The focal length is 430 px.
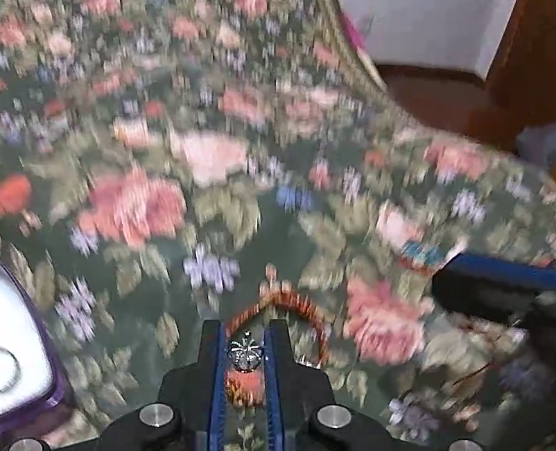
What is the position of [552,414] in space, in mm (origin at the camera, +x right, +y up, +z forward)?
(144, -96, 171)

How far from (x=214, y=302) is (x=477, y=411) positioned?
14.9 cm

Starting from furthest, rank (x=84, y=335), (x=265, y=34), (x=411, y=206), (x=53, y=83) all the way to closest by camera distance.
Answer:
(x=265, y=34), (x=53, y=83), (x=411, y=206), (x=84, y=335)

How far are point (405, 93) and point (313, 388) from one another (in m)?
1.948

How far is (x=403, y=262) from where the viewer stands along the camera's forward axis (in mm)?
259

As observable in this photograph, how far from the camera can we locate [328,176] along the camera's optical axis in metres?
0.275

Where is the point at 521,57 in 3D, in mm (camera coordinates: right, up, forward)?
(1213, 817, 1735)

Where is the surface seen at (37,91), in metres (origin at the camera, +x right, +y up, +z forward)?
(-0.284, 0.161, 0.432)

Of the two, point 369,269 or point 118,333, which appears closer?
point 118,333

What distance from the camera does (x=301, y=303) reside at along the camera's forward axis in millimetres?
226

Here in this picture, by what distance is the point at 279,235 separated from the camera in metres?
0.239

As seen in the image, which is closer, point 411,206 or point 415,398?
point 415,398

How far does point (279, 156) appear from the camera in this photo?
301 millimetres

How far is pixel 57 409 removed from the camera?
150mm

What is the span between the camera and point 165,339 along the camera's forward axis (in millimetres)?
194

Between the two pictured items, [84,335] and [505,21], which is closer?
[84,335]

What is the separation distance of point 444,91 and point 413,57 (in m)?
0.237

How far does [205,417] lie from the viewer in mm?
78

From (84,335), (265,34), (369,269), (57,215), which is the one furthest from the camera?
(265,34)

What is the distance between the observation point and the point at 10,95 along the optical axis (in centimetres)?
40.4

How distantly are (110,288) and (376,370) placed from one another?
0.145m

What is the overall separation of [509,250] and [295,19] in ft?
1.954

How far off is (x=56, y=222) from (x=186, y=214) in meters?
0.073
